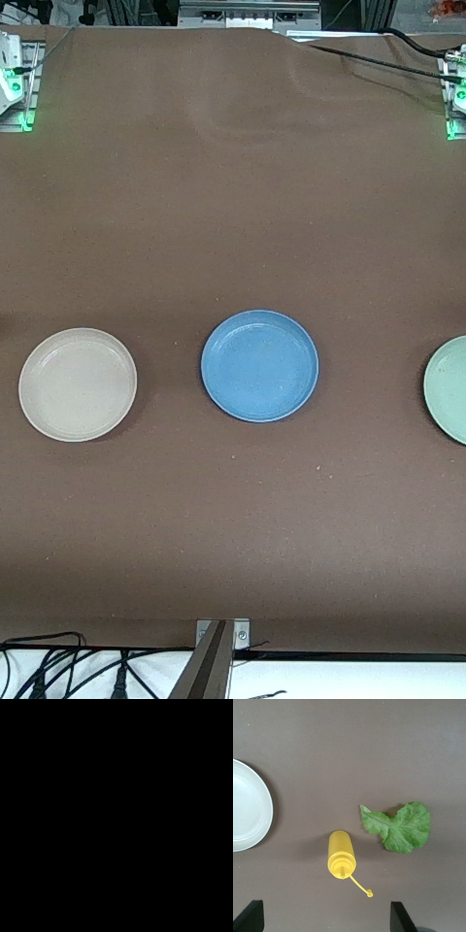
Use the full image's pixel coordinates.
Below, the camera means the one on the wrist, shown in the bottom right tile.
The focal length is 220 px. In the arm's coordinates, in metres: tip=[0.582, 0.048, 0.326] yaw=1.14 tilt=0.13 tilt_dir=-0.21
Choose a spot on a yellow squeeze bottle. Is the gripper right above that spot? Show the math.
Yellow squeeze bottle: pixel (340, 853)
Where the gripper would land: (332, 818)
Gap right in the picture: about 0.015 m
Gap up in the picture: about -0.033 m
Picture right, in the arm's axes = (cos(yaw), sin(yaw)) = (cos(1.14), sin(1.14)) = (0.418, 0.909)
Picture up, in the arm's axes = (-sin(yaw), cos(yaw)) = (-0.909, 0.418)
Move = gap right * picture right + gap up * picture up = 0.015 * (0.418, 0.909) + (-0.033) * (-0.909, 0.418) = (0.036, 0.000) m
Goal = tip + move = (0.582, 0.048) + (0.036, 0.000) = (0.618, 0.048) m
Distance to move = sqrt(0.036^2 + 0.000^2) = 0.036 m
Lined up (within 0.02 m)? 0.036 >= 0.02, so no
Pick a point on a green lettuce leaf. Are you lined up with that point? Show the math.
Green lettuce leaf: pixel (400, 827)
Where the gripper would land: (332, 818)
Gap right in the picture: about 0.150 m
Gap up in the picture: about -0.019 m
Picture right, in the arm's axes = (cos(yaw), sin(yaw)) = (cos(1.14), sin(1.14)) = (0.418, 0.909)
Picture up, in the arm's axes = (-sin(yaw), cos(yaw)) = (-0.909, 0.418)
Move = gap right * picture right + gap up * picture up = 0.150 * (0.418, 0.909) + (-0.019) * (-0.909, 0.418) = (0.080, 0.128) m
Goal = tip + move = (0.582, 0.048) + (0.080, 0.128) = (0.662, 0.176) m
Distance to move = sqrt(0.080^2 + 0.128^2) = 0.151 m
Lined up (within 0.02 m)? 0.151 >= 0.02, so no
